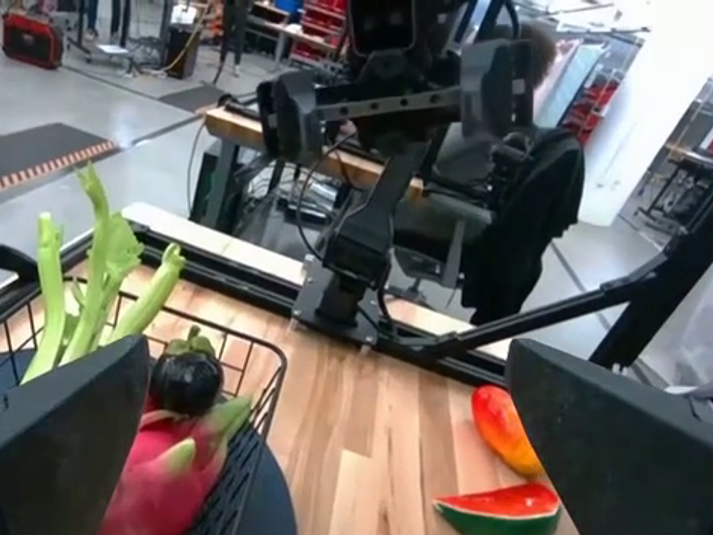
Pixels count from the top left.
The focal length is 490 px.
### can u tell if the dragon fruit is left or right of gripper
left

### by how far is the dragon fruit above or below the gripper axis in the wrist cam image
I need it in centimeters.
down by 19.0

